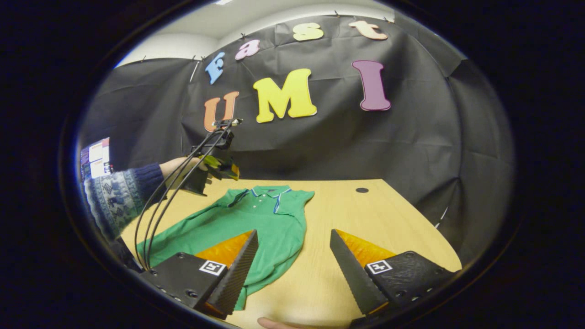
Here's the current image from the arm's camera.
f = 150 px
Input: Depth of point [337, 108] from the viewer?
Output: approximately 60.2 centimeters
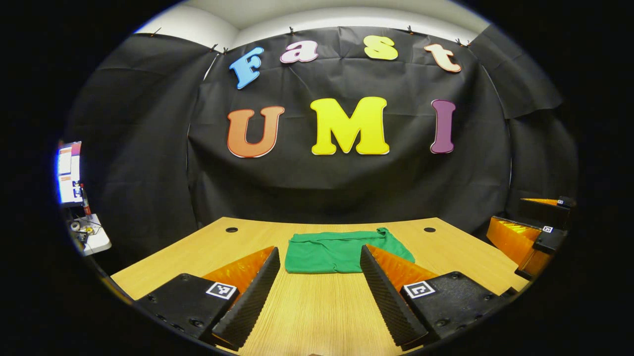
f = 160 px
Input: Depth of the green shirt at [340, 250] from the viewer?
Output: approximately 42.3 centimeters
